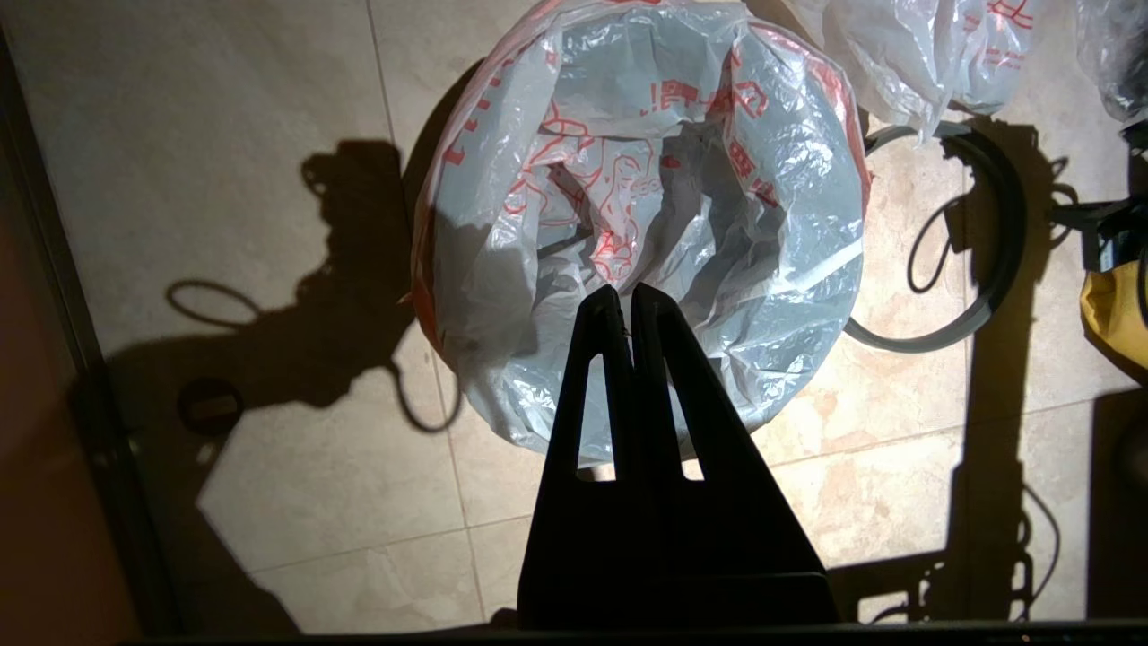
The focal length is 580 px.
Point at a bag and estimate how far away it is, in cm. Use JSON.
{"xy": [651, 153], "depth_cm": 42.7}
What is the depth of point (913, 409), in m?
0.688
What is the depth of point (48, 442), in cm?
49.3
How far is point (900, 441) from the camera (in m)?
0.693
